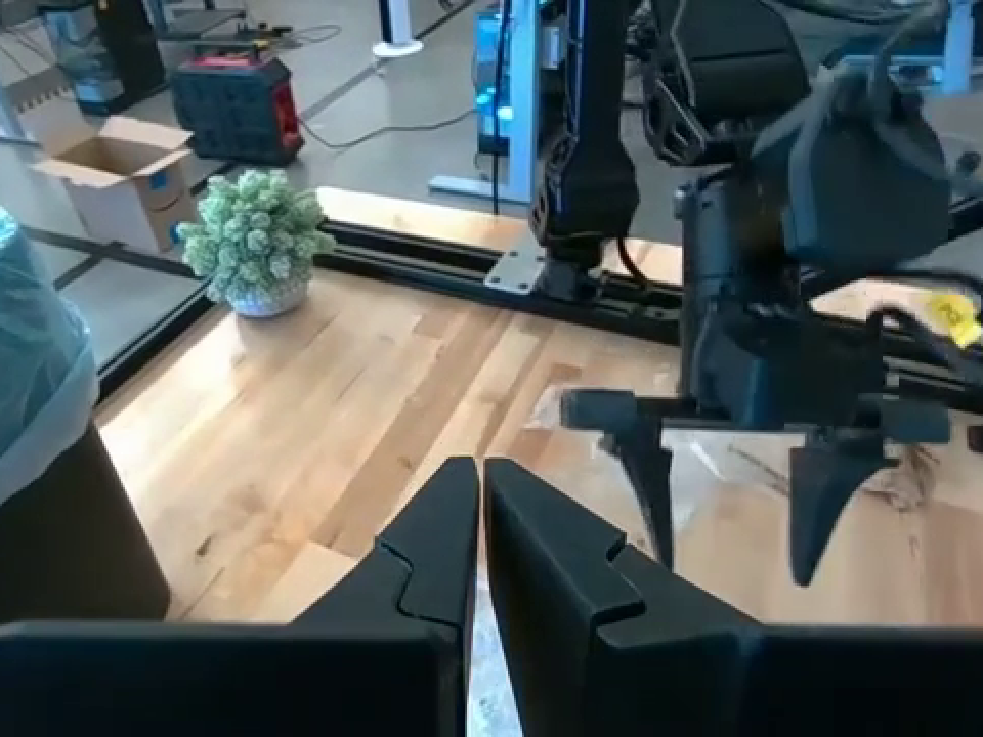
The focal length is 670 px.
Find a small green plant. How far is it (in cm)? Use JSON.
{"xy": [254, 238], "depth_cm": 62.5}
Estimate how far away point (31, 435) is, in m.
0.29
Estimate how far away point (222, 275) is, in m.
0.65
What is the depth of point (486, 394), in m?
0.60
